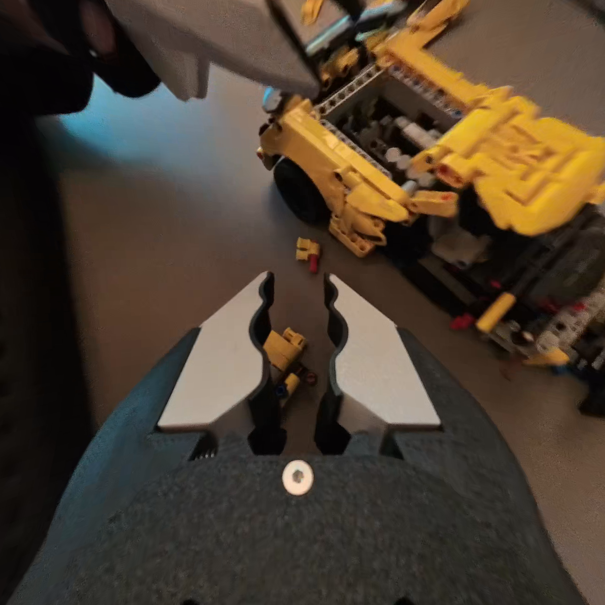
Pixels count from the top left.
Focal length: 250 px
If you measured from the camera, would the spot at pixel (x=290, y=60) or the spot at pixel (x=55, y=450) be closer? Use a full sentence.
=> Checking the spot at pixel (x=290, y=60) against the spot at pixel (x=55, y=450), the one with less depth is the spot at pixel (x=290, y=60).
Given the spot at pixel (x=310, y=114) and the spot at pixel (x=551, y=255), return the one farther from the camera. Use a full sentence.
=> Between the spot at pixel (x=310, y=114) and the spot at pixel (x=551, y=255), the one lying at greater depth is the spot at pixel (x=310, y=114).
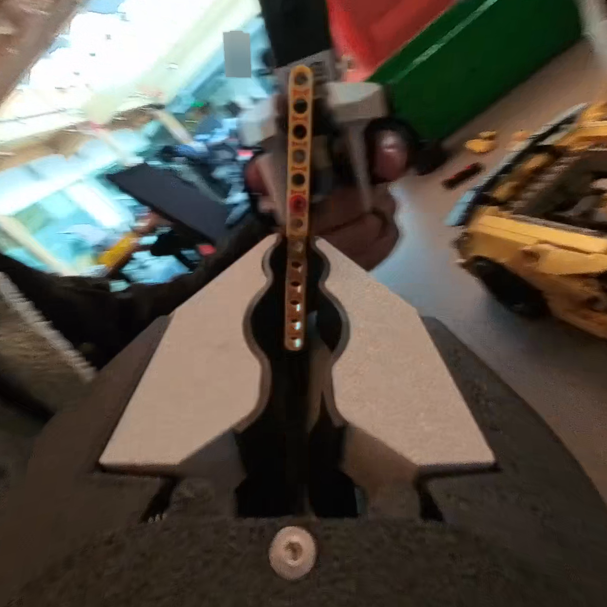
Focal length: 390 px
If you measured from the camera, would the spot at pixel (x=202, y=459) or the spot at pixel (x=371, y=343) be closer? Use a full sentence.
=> Checking the spot at pixel (x=202, y=459) against the spot at pixel (x=371, y=343), the one with less depth is the spot at pixel (x=202, y=459).
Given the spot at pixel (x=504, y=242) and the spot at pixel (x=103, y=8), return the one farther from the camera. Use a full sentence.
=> Between the spot at pixel (x=504, y=242) and the spot at pixel (x=103, y=8), the one lying at greater depth is the spot at pixel (x=103, y=8).
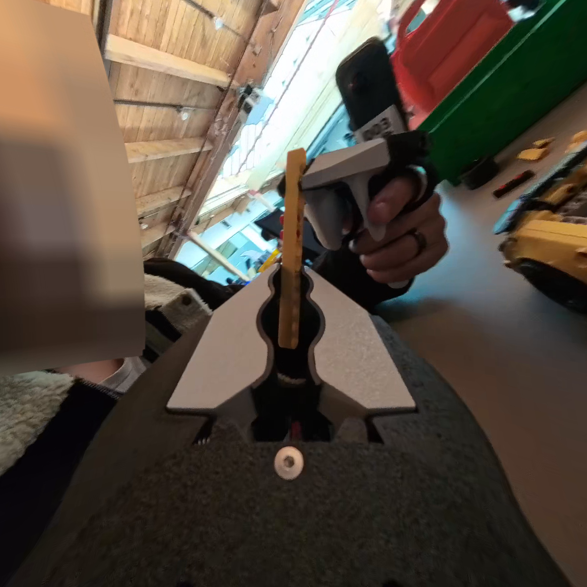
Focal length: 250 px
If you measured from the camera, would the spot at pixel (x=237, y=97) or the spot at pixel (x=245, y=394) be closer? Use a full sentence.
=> Checking the spot at pixel (x=237, y=97) against the spot at pixel (x=245, y=394), the one with less depth is the spot at pixel (x=245, y=394).
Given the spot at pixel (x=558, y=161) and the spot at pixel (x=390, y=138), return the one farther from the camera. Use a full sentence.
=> Between the spot at pixel (x=558, y=161) and the spot at pixel (x=390, y=138), the one lying at greater depth is the spot at pixel (x=558, y=161).
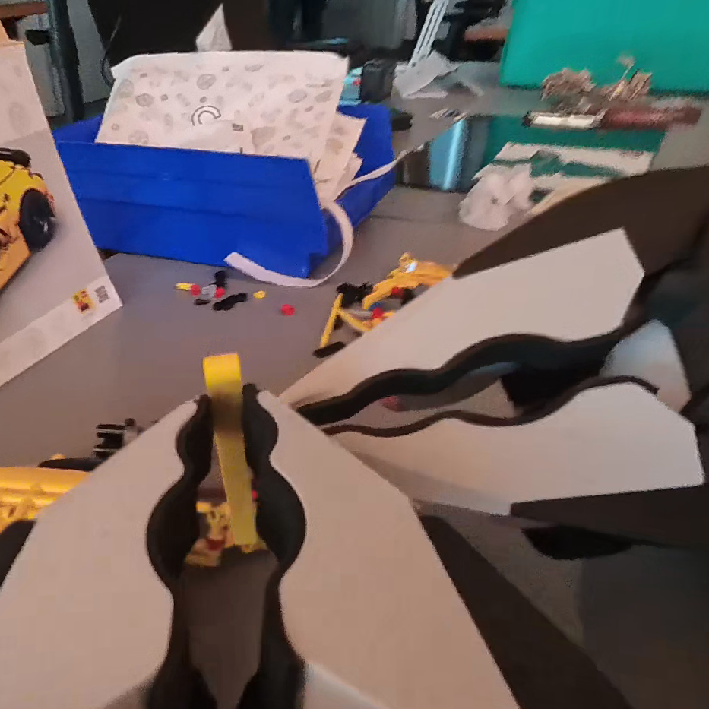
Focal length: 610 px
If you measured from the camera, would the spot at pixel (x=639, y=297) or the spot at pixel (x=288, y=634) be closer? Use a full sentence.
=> Checking the spot at pixel (x=639, y=297) against the spot at pixel (x=288, y=634), the one with less depth is the spot at pixel (x=288, y=634).
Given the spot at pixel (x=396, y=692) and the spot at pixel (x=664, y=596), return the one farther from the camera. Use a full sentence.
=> Between the spot at pixel (x=396, y=692) and the spot at pixel (x=664, y=596), the one lying at greater depth is the spot at pixel (x=664, y=596).
